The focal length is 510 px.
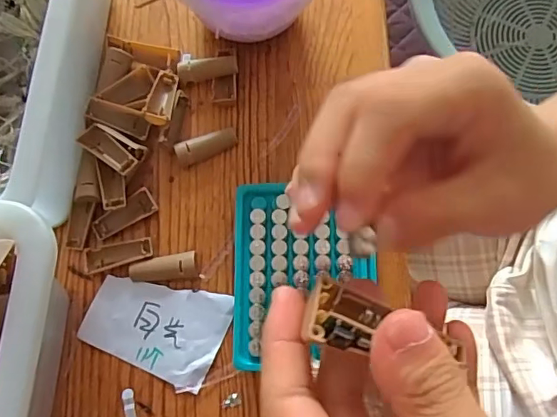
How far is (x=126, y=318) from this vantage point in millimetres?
375

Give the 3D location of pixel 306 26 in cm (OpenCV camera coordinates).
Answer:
(2.4, -16.0, 43.9)

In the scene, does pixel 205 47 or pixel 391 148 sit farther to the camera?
pixel 205 47

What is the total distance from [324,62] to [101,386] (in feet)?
1.009

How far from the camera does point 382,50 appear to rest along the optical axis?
0.429 m

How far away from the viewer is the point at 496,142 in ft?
0.527

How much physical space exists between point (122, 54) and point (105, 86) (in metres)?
0.029

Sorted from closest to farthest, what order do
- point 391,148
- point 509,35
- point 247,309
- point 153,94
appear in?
point 391,148, point 247,309, point 153,94, point 509,35

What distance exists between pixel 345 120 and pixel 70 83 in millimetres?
307

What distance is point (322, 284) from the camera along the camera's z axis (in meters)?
0.153

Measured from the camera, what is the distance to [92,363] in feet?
1.206

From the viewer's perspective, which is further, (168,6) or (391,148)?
(168,6)

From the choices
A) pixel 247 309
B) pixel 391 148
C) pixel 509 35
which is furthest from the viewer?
pixel 509 35

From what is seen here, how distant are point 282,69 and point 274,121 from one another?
1.88 inches

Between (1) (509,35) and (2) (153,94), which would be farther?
(1) (509,35)

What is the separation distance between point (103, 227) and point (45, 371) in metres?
0.109

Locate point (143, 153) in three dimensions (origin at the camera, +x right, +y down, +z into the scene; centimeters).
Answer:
(-10.5, -4.3, 39.4)

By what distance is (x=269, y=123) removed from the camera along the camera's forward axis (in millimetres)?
414

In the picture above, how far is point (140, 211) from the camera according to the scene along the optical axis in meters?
0.395

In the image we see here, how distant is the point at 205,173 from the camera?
0.408 metres

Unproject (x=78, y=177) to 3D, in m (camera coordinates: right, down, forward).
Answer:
(-0.153, -0.024, 0.385)

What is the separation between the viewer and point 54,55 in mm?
382

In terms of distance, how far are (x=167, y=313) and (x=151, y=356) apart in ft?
0.105
